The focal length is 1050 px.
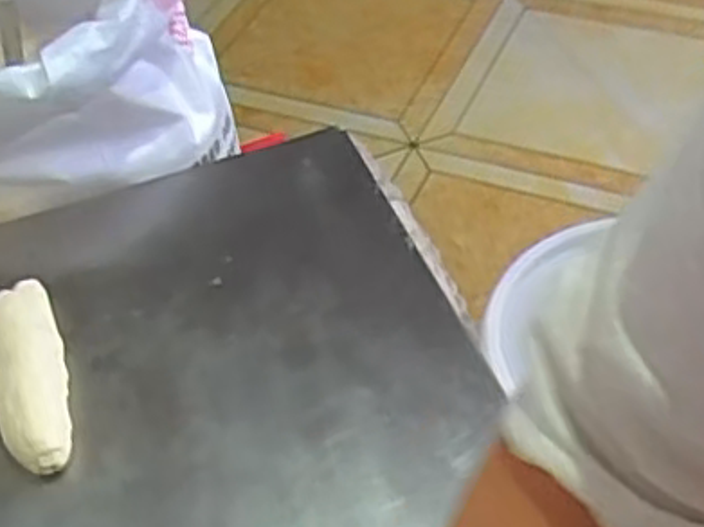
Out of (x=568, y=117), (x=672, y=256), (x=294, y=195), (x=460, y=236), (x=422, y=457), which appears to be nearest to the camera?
(x=672, y=256)

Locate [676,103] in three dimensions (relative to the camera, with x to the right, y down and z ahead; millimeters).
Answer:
(596, -294, 1957)

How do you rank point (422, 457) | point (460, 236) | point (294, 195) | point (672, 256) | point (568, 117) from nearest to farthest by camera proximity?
point (672, 256)
point (422, 457)
point (294, 195)
point (460, 236)
point (568, 117)

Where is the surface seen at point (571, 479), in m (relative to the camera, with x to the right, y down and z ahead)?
(0.076, 0.075, 0.362)

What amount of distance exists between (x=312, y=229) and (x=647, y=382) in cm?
43.4

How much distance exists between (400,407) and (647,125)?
1456 millimetres

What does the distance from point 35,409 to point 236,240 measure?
0.193 m

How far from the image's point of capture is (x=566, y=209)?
6.018 ft

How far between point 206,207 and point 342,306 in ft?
0.498

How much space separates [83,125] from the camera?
79.2cm

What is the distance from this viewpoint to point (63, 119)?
773mm

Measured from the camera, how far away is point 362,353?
0.652 metres

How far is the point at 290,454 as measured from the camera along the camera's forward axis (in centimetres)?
60.7

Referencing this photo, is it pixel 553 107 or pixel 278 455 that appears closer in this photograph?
pixel 278 455

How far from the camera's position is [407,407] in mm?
621

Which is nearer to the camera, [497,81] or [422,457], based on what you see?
[422,457]

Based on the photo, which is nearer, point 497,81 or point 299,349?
point 299,349

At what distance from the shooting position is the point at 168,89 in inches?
33.77

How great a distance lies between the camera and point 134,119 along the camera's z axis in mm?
827

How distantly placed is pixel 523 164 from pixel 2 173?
4.113ft

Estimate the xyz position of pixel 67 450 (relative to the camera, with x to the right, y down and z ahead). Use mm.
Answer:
(-166, 110, 604)

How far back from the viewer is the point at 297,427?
621 mm

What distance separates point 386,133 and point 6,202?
3.860ft
